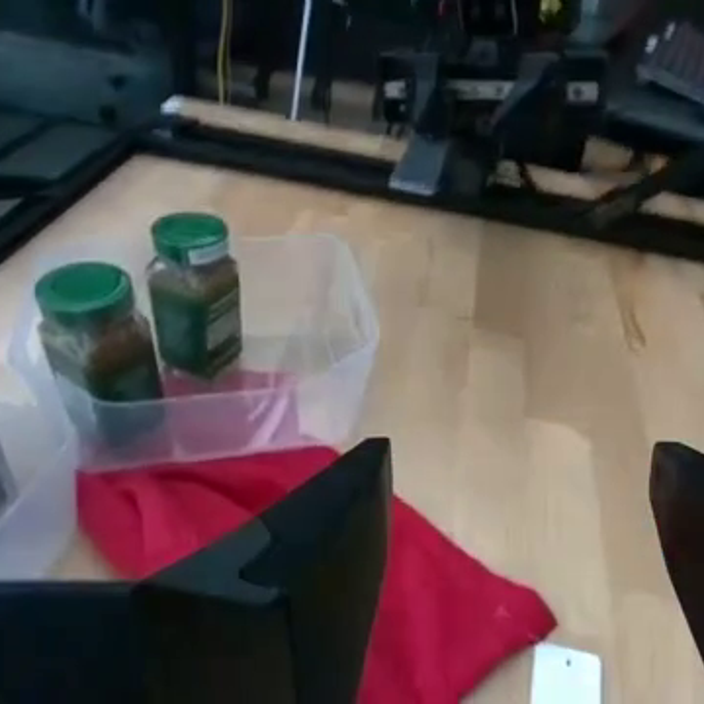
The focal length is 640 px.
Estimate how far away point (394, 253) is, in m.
0.627
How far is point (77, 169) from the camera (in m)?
0.622
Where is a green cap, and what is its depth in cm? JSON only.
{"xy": [83, 292], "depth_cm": 32.7}
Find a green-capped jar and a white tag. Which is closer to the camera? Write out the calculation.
Green-capped jar: pixel (192, 272), depth ≈ 38.3 cm
White tag: pixel (566, 667), depth ≈ 32.6 cm
Compare the depths: 32.6 < 38.3
Answer: white tag
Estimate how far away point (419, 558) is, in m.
0.363
